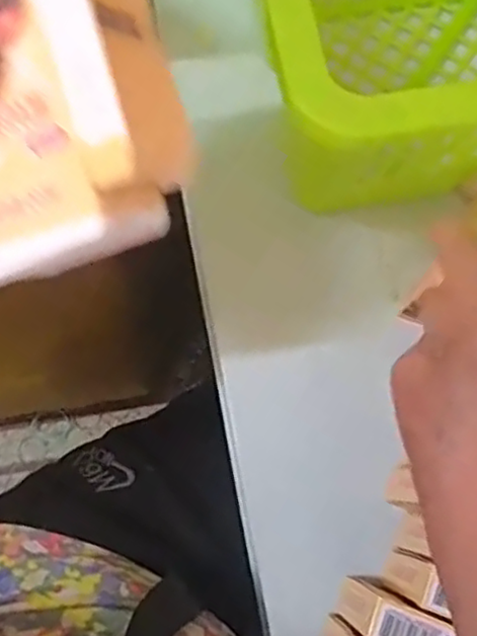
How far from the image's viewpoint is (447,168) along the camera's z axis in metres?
0.40

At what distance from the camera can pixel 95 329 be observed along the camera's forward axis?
0.91 metres

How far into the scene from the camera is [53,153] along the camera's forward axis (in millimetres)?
241

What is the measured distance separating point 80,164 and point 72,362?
28.36 inches

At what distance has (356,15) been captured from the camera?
465 millimetres

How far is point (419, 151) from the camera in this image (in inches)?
15.97

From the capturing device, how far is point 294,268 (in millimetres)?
427

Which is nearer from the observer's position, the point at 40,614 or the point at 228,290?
the point at 40,614

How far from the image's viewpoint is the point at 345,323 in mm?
424

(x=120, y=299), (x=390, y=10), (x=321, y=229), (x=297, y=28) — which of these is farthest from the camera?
(x=120, y=299)

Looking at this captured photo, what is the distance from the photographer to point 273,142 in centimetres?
41.2

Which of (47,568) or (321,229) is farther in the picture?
(321,229)

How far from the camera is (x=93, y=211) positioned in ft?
0.79

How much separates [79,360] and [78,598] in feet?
2.00

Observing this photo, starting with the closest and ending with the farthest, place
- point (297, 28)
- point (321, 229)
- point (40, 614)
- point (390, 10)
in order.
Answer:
point (297, 28)
point (40, 614)
point (321, 229)
point (390, 10)

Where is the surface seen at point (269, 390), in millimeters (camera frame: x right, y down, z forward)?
(19, 46, 428)

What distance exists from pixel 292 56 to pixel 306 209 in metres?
0.15

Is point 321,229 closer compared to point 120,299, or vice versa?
point 321,229

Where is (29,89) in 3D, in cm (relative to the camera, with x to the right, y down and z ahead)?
(-7.4, -8.1, 23.4)

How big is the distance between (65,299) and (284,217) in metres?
0.54

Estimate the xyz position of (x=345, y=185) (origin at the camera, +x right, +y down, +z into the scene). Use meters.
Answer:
(0.064, -0.080, 0.416)

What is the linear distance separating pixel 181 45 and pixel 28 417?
0.68 meters

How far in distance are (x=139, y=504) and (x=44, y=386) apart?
52.0 cm
